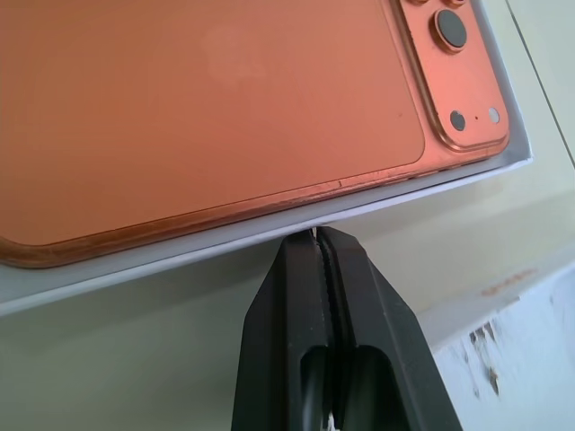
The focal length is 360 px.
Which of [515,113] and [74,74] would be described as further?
[515,113]

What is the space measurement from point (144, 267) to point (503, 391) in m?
0.135

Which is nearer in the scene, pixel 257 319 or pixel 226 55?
pixel 257 319

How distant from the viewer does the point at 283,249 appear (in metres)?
0.081

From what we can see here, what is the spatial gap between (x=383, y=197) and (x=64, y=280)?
0.259ft

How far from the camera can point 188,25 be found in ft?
0.275

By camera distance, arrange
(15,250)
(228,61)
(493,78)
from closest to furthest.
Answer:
(15,250)
(228,61)
(493,78)

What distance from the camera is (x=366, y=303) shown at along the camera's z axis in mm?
64

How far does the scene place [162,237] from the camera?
0.247 ft

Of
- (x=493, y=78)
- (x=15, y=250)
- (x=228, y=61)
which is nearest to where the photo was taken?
(x=15, y=250)

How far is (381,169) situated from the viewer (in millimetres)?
97

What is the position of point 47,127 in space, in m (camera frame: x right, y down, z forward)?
(-0.047, -0.018, 0.070)

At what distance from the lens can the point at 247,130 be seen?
8.5cm

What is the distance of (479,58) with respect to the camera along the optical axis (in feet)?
0.415

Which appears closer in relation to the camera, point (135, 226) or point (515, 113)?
point (135, 226)

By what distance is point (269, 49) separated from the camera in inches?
3.59

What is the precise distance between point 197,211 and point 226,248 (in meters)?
0.010

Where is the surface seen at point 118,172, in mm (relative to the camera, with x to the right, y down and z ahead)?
(-34, -9, 73)

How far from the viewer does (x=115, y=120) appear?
0.245 feet

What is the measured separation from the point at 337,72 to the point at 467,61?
5.7 centimetres

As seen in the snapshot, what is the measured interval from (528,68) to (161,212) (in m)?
0.212

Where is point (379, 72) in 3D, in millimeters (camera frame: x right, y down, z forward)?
(29, -43, 106)

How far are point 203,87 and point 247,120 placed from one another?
1.3 cm
